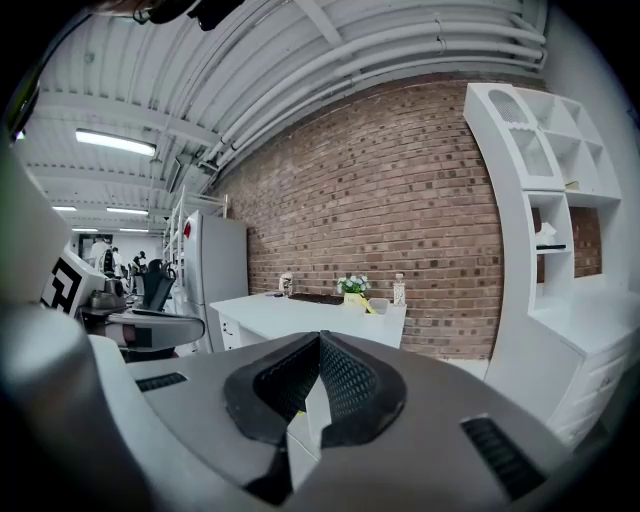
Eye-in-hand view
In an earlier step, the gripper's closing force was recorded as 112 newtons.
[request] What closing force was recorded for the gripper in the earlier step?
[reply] The recorded closing force was 112 newtons.
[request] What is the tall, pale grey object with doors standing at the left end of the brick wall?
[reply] It appears to be a refrigerator.
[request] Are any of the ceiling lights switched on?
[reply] Yes, several ceiling lights are switched on.
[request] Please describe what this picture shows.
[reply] The picture shows a wide-angle view from a gripper in an indoor space with white furniture, a brick wall and a white ceiling with exposed pipes.
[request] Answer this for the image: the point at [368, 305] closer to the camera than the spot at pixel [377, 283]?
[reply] Yes
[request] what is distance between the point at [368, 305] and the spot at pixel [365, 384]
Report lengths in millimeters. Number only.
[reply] 575
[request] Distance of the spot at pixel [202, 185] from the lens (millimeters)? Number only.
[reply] 2228
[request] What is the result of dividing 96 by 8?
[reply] The result of dividing 96 by 8 is 12.
